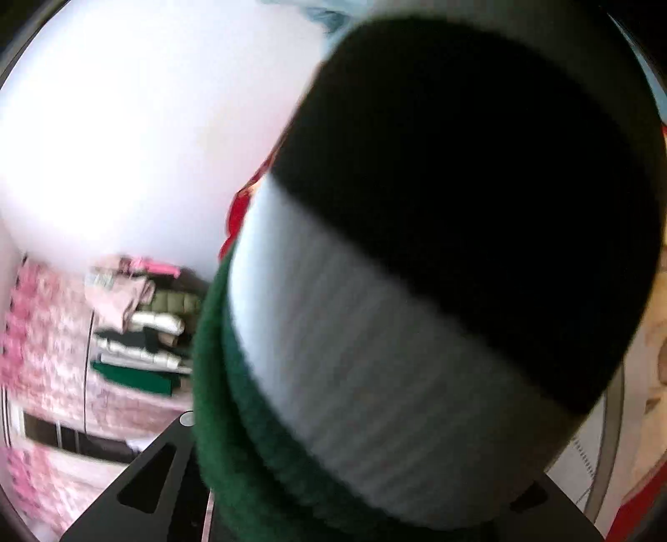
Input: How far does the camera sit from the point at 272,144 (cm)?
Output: 98.1
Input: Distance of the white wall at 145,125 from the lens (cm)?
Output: 71.1
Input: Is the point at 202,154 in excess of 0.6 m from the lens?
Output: Yep
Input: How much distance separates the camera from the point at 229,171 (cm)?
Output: 107.5
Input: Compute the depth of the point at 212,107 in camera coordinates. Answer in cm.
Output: 75.3
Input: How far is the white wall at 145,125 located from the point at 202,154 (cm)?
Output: 33.6
